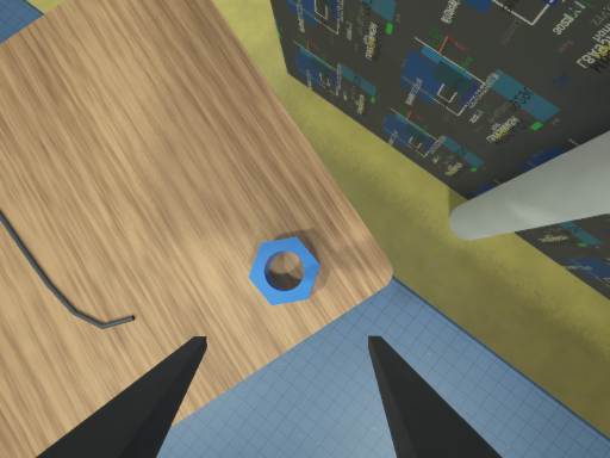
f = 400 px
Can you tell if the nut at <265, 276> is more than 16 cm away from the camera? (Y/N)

Y

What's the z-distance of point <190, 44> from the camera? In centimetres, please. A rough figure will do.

28 cm

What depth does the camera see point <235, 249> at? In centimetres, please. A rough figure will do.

27 cm

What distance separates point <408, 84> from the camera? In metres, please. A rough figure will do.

0.68 m

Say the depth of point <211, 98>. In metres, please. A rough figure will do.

0.28 m

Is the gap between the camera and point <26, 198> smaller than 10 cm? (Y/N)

N

